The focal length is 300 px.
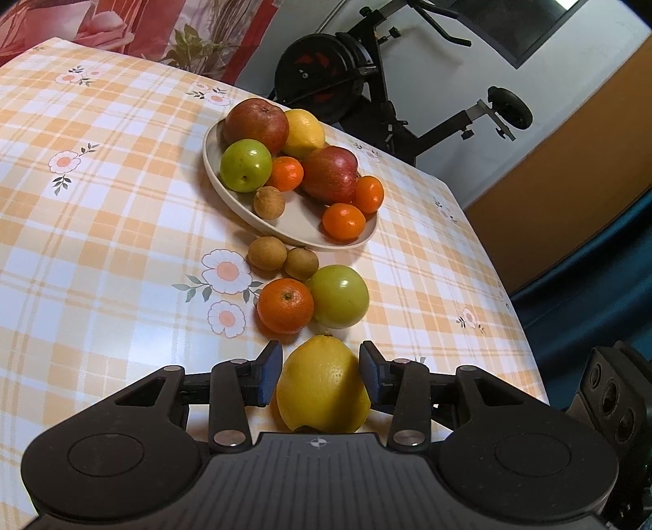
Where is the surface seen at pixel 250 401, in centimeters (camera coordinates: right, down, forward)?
(-2.4, 4.3, 9.8)

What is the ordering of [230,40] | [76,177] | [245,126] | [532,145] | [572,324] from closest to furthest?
[76,177], [245,126], [572,324], [230,40], [532,145]

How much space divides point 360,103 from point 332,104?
0.416 ft

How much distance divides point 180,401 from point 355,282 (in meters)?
0.157

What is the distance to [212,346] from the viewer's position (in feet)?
0.589

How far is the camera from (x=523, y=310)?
827mm

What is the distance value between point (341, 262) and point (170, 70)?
0.370 metres

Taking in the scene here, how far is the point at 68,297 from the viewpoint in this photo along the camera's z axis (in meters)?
0.138

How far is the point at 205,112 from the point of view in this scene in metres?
0.310

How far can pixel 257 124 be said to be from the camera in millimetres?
251

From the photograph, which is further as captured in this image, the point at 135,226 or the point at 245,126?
the point at 245,126

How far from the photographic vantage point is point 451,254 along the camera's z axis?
44.0cm

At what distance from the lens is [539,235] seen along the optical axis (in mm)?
730

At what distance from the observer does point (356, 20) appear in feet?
3.784

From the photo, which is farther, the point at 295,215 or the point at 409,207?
the point at 409,207

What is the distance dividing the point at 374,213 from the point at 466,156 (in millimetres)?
1224

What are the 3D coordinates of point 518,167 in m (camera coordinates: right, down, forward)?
(0.576, -0.313, 0.699)

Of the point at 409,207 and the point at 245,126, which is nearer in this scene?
the point at 245,126

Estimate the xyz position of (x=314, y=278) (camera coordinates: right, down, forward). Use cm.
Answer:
(-0.3, 0.2, 21.7)

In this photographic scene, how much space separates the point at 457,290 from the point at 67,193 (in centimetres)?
44.9

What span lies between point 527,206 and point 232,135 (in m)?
0.840

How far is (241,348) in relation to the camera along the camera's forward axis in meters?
0.190

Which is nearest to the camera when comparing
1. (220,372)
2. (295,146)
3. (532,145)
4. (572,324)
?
(220,372)
